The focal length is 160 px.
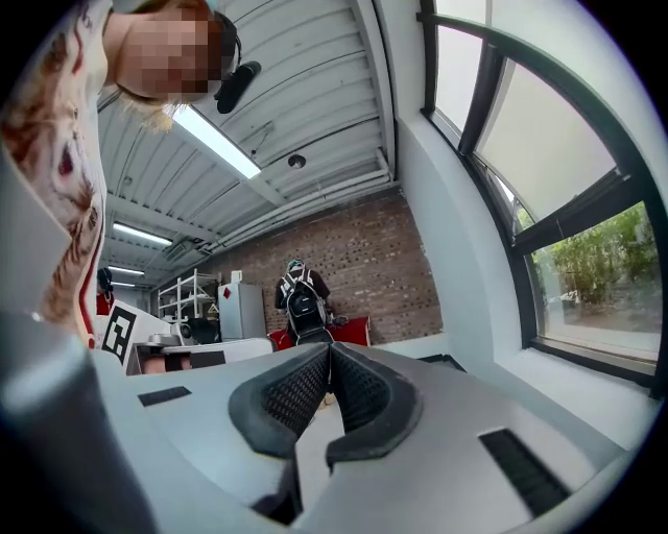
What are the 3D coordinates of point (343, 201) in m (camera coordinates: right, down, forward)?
(0.245, -1.034, 2.573)

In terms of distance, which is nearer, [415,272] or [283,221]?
[415,272]

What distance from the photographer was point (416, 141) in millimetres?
1142

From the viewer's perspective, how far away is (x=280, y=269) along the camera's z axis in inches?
108.19

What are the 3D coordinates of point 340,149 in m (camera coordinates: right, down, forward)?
(0.160, -1.592, 1.946)

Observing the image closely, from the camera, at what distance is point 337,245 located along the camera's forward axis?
2464 millimetres

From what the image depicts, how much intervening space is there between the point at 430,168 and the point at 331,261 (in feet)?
5.815

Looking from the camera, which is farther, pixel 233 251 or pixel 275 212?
pixel 233 251

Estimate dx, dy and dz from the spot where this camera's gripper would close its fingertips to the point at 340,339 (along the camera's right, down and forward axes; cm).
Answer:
(12.6, 75.6, 145.8)

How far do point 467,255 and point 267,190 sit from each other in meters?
2.659

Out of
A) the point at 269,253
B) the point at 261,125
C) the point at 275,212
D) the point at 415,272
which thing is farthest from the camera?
the point at 269,253

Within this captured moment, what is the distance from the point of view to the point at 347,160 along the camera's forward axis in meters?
2.146

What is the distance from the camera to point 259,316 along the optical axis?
98.31 inches

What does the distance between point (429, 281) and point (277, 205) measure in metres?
2.693

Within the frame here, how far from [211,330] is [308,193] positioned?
284.0 centimetres

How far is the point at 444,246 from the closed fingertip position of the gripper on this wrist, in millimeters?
1700

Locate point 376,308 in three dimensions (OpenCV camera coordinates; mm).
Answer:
(648, 631, 2094)

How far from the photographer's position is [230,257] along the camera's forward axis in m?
3.300

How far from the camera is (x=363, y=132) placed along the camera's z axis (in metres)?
1.719

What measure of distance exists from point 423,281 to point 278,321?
236.4 cm

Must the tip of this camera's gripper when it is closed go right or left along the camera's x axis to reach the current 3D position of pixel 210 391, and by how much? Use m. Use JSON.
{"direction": "left", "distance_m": 0.044}

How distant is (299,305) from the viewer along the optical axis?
138.9 centimetres

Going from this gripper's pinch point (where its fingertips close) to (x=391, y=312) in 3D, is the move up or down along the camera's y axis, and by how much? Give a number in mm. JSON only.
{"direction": "down", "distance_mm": 622}

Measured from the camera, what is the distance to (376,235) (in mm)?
2290

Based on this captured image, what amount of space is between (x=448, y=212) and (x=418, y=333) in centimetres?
155.7

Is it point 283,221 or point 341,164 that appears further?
point 283,221

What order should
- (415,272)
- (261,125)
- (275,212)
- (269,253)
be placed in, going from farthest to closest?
(269,253)
(275,212)
(415,272)
(261,125)
